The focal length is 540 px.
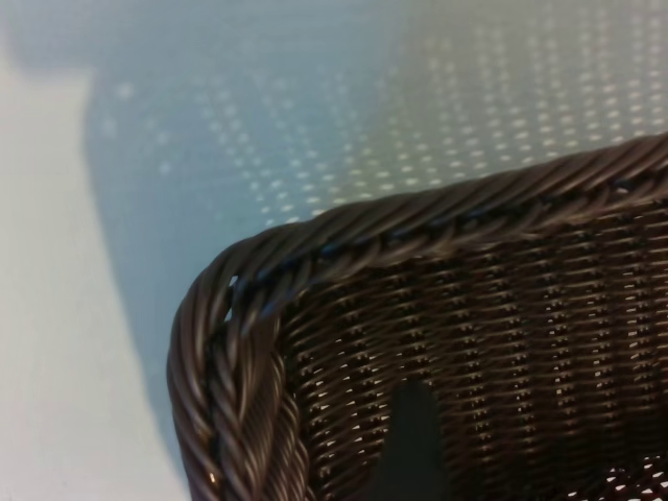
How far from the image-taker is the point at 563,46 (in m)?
0.263

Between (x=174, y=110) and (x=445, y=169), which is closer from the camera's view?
(x=174, y=110)

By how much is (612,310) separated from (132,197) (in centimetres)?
23.8

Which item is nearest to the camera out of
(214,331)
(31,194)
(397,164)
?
(214,331)

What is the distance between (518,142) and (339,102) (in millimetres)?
92

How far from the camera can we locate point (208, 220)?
23.2 cm

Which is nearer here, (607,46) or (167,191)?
(167,191)

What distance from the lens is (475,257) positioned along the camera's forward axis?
0.254 meters

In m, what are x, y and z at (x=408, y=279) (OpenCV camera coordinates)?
(0.031, 0.019, 0.247)

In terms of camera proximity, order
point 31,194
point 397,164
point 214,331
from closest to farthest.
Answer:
point 214,331
point 31,194
point 397,164

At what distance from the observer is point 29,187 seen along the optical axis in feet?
0.695

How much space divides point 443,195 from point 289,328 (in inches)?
4.41

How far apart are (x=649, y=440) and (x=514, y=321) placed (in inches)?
4.46

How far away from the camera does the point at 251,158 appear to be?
23.2 cm

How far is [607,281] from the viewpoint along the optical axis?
275 millimetres

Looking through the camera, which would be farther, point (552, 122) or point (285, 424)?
point (552, 122)

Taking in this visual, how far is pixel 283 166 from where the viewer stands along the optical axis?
9.31 inches

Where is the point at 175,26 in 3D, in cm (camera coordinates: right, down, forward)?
(-6.6, -8.4, 21.6)

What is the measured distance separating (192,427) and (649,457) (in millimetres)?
273

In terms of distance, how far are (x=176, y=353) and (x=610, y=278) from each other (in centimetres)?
22.4

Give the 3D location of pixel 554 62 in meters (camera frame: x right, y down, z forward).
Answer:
(0.104, -0.085, 0.263)

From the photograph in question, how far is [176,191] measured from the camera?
0.226 meters

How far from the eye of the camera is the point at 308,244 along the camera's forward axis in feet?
0.471
